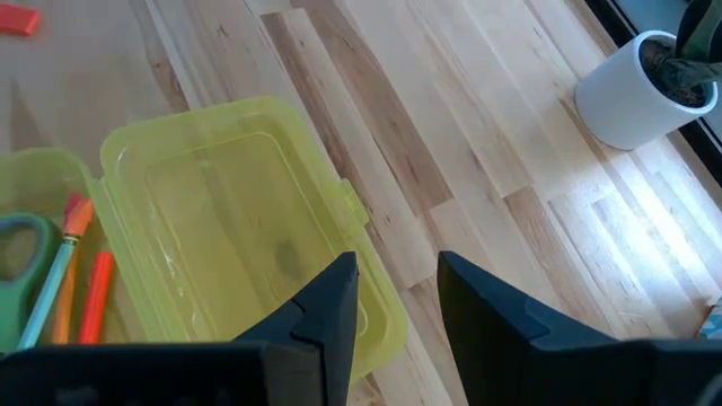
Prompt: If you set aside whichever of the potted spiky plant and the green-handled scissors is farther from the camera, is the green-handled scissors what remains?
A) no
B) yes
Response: B)

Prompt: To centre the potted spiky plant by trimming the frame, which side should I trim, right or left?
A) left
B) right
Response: A)

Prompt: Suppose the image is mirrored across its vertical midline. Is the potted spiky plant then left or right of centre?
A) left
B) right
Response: A)

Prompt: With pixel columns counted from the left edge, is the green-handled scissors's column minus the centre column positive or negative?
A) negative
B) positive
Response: A)

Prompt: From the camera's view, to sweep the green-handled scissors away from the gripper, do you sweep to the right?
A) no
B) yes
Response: A)

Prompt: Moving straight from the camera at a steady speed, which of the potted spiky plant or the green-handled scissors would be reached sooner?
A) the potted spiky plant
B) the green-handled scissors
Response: B)

